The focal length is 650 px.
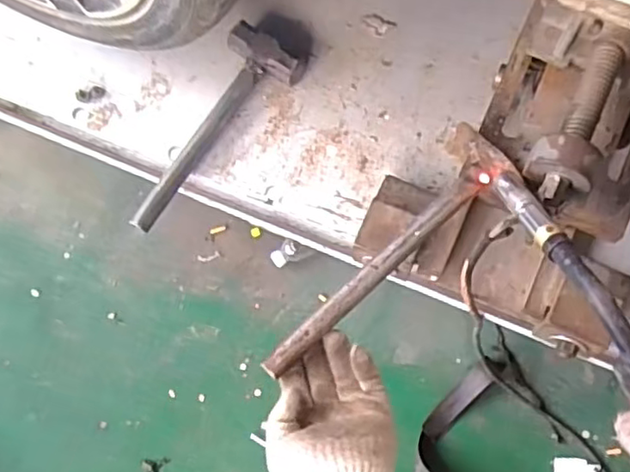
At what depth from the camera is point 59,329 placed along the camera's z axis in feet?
4.560

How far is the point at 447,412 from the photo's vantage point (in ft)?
4.127

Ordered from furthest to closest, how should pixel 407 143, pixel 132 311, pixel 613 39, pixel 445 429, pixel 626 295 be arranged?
1. pixel 132 311
2. pixel 445 429
3. pixel 407 143
4. pixel 626 295
5. pixel 613 39

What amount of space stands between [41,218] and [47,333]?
253 mm

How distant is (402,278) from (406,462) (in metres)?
0.544

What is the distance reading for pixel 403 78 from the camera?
0.944 metres

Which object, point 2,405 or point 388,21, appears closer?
point 388,21

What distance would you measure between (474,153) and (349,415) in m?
0.274

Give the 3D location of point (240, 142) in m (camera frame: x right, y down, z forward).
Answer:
(-0.099, -0.124, 0.920)

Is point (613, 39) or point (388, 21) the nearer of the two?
point (613, 39)

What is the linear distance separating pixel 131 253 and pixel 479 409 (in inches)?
31.57

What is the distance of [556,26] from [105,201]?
1053mm

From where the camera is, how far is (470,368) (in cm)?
125.9

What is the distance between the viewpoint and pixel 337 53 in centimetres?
95.4

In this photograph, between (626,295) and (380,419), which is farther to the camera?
(626,295)

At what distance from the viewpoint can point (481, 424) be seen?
127.0cm

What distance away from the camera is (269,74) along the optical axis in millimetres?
935

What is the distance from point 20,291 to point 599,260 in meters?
1.156

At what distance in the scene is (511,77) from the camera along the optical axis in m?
0.661

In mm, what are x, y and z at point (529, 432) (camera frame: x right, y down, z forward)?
(441, 402, 1261)

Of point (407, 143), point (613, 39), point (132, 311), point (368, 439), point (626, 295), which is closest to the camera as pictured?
point (368, 439)

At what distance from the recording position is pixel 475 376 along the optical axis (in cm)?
125.5

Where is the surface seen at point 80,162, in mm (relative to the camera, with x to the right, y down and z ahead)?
(-494, -149, 1452)
